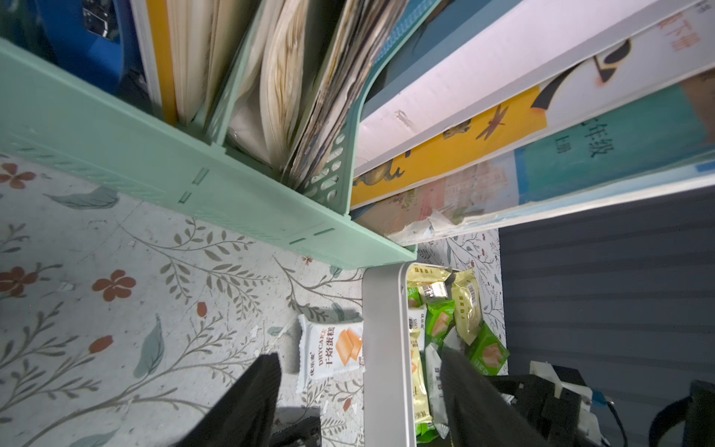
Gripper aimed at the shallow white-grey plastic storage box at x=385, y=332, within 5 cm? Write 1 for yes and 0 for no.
0

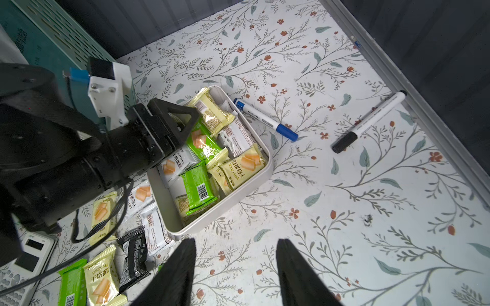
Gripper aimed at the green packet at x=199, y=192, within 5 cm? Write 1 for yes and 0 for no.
0

